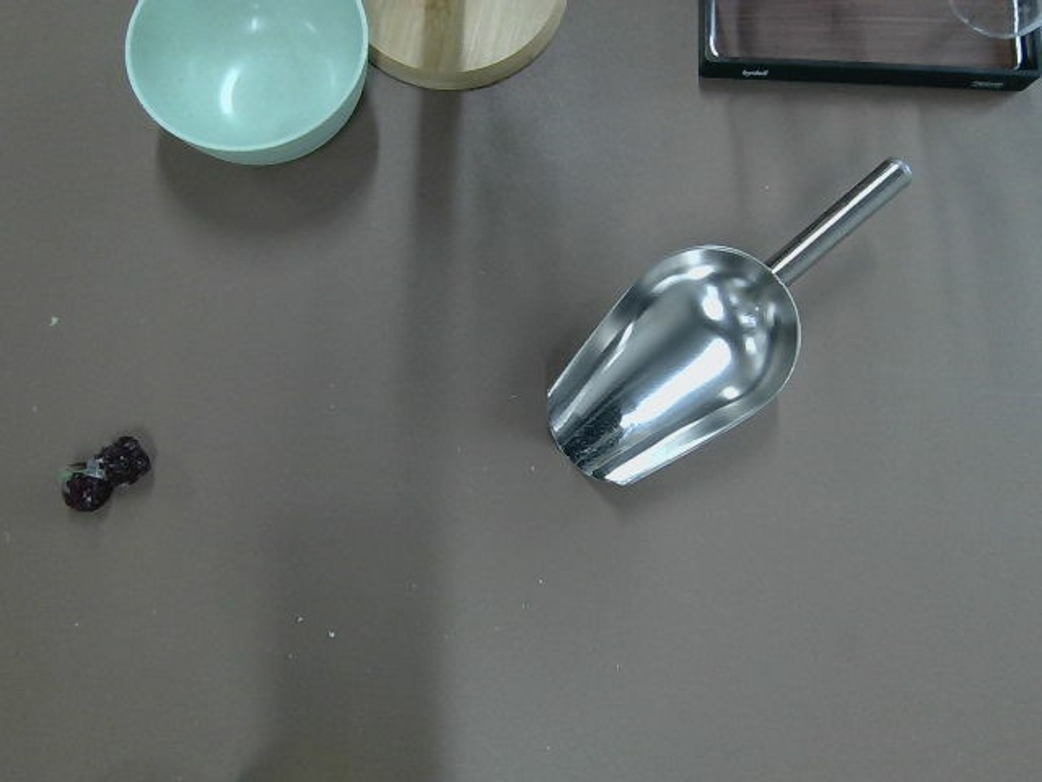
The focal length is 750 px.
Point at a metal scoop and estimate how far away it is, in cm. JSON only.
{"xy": [684, 367], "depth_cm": 41.9}
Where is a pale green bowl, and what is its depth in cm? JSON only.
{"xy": [246, 67], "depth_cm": 46.6}
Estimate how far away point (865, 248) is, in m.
0.459
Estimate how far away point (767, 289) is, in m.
0.410
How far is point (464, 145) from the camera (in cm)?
46.8
